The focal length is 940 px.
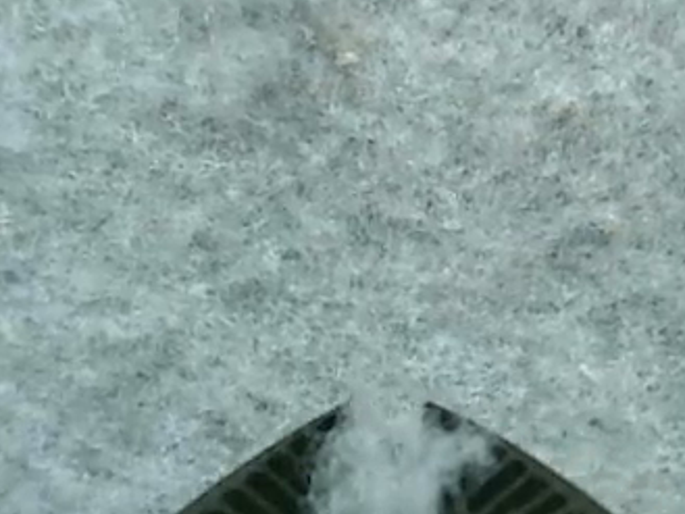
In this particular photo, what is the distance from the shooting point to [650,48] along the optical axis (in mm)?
142

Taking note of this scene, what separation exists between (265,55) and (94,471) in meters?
0.068

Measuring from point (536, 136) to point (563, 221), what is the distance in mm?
14

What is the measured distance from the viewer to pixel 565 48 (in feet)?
0.470

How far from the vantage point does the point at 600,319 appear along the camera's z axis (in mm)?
137

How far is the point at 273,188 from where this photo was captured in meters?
0.145

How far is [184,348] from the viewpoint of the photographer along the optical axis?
14.3 cm

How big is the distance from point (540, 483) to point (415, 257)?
1.65 inches

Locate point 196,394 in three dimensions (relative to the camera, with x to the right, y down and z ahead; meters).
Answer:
(-0.022, 0.020, 0.141)

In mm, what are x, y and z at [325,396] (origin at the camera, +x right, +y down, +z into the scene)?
(-2, 21, 140)

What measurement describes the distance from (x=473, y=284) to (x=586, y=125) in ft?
0.097

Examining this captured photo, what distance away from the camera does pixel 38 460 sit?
142 millimetres

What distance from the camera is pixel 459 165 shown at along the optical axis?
142 millimetres

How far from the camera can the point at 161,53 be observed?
0.149 meters

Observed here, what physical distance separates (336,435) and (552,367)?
0.034m

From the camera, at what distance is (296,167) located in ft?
0.474

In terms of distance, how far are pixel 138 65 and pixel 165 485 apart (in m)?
0.064

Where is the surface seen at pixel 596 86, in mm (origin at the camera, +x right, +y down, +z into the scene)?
(39, -26, 142)
